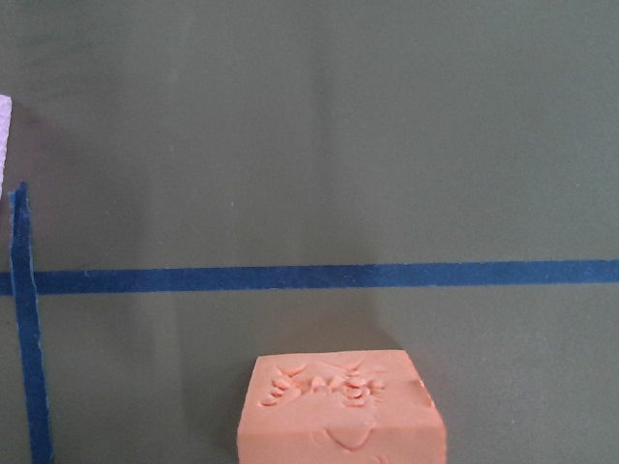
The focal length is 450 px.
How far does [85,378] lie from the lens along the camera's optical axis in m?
0.188

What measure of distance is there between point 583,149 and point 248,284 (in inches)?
5.75

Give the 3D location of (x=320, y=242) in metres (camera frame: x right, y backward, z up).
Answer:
(0.005, -0.183, -0.003)

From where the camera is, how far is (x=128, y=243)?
182 mm

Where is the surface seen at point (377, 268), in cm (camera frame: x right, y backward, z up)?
(2.8, -18.4, -1.4)

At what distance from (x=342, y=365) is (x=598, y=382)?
0.369ft

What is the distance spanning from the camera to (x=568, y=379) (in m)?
0.191

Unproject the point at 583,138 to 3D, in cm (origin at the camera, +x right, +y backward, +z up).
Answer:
(11.0, -17.9, 3.8)

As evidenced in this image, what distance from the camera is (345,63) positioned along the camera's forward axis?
175mm

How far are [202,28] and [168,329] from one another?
12.1cm

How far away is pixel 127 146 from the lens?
17.8cm

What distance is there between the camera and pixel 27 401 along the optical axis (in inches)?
7.45

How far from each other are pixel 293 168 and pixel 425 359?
0.317 ft

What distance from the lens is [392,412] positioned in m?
0.138

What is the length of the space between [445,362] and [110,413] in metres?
0.143

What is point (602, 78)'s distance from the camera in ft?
0.578

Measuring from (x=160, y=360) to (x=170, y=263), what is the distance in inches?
1.63

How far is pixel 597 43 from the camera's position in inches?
6.87
